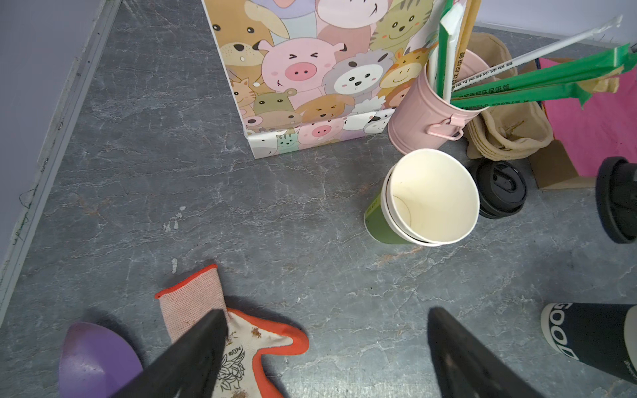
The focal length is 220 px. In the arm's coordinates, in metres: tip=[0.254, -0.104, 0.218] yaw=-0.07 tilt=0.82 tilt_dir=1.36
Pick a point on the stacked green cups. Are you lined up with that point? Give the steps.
Stacked green cups: at (427, 196)
Where the gripper would land if lowered straight down: (296, 294)
Error right in the image: about 0.152 m
Error up in the image: about 0.107 m
Image right, in the arm's axes = (cos(yaw), sin(yaw)) = (cos(-0.07), sin(-0.07)) = (0.998, -0.070)
Image up, in the arm's axes = (-sin(yaw), cos(yaw)) = (0.070, 0.998)
Move = error right * image right + error up * image up = 0.152 * (0.998, -0.070) + 0.107 * (0.070, 0.998) = (0.159, 0.096) m
New position = tip + move = (0.254, -0.104) + (0.159, 0.096) = (0.413, -0.008) m
Length of the move = sqrt(0.159^2 + 0.096^2) = 0.186 m
Lined up (within 0.02 m)? 0.186 >= 0.02, so no
